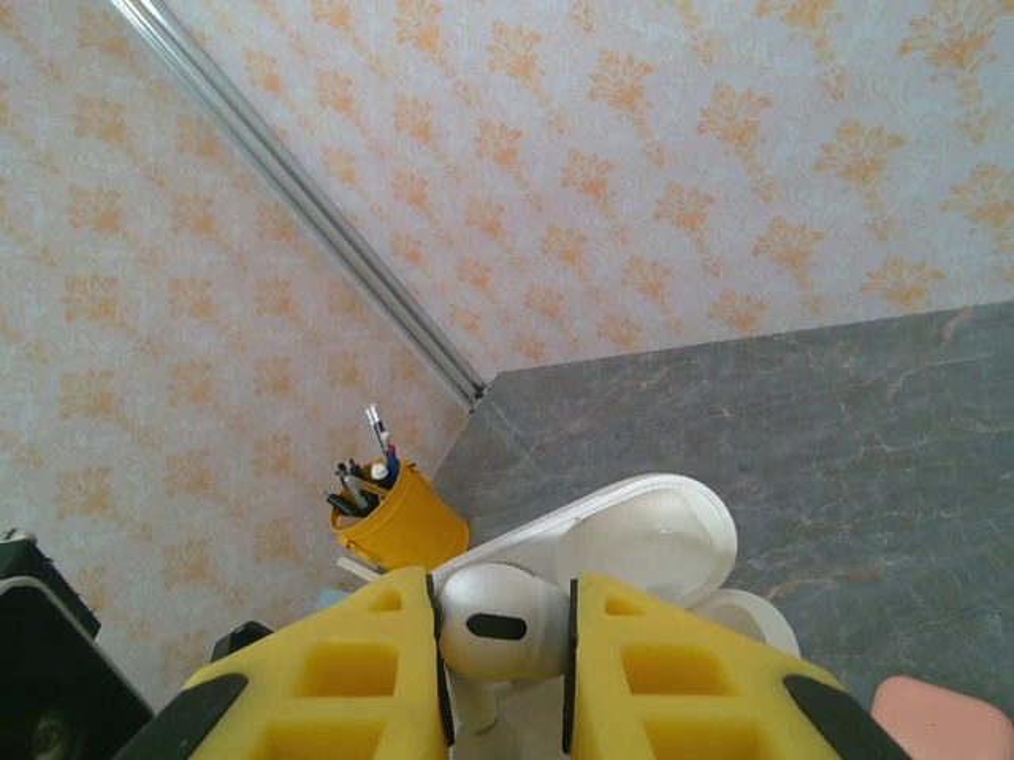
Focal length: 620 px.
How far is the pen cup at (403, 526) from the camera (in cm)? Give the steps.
Physical size ~ 9.7 cm
Opposite edges: (359, 556), (442, 501)
Size in the image = sqrt((442 - 359)**2 + (556 - 501)**2) = 100 px
Depth = focal length * physical size / size in the image = 620 * 9.7 / 100 = 60.1 cm
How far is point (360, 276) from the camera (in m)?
0.819
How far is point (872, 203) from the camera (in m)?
0.478
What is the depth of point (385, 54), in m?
0.583
